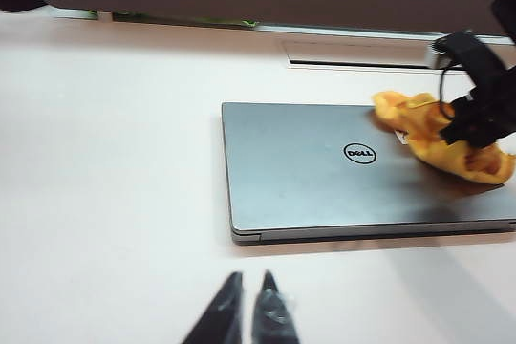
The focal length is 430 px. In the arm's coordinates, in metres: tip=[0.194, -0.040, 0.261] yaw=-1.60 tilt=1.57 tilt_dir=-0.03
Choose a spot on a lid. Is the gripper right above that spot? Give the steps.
Lid: pixel (306, 162)
Going straight down, the gripper lands: below the image
Error right in the image ~ 0.042 m
Error up in the image ~ 0.343 m
Image right, in the arm's axes = (cos(yaw), sin(yaw)) = (cos(-1.60), sin(-1.60)) = (-0.029, -1.000)
Image up, in the arm's axes = (-sin(yaw), cos(yaw)) = (1.000, -0.029)
Move = error right * image right + error up * image up = 0.042 * (-0.029, -1.000) + 0.343 * (1.000, -0.029) = (0.342, -0.052) m
Goal = tip + move = (0.194, -0.040) + (0.342, -0.052) = (0.536, -0.092) m
Distance to move = sqrt(0.342**2 + (-0.052)**2) = 0.346 m
Lined up (within 0.02 m)? 0.346 >= 0.02, so no
